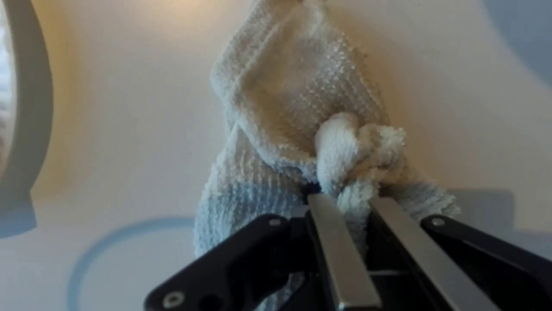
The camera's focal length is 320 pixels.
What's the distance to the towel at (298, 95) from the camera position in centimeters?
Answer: 14.6 cm
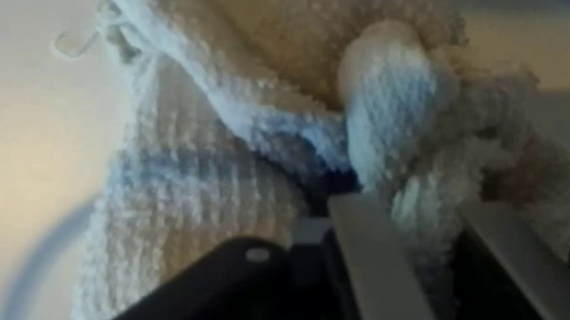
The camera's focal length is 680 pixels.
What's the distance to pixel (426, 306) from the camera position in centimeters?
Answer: 9.3 cm
